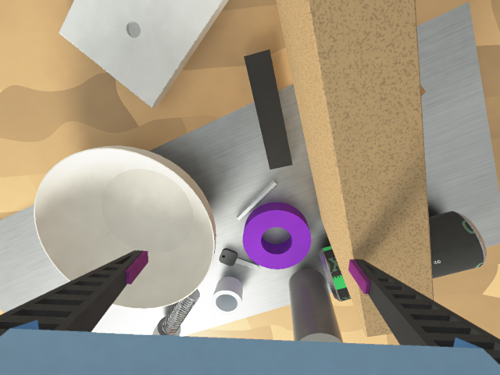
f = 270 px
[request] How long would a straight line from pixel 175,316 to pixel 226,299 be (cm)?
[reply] 6 centimetres
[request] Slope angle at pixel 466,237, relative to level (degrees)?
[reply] 40 degrees
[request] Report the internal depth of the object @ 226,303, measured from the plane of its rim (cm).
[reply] 2 centimetres
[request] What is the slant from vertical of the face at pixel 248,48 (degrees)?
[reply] 90 degrees
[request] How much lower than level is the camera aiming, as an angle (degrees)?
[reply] 69 degrees
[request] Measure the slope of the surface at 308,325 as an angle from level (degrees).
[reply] 90 degrees
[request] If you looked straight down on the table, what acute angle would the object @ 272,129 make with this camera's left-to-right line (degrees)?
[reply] 76 degrees
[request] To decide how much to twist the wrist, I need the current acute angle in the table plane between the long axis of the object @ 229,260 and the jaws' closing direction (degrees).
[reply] 20 degrees
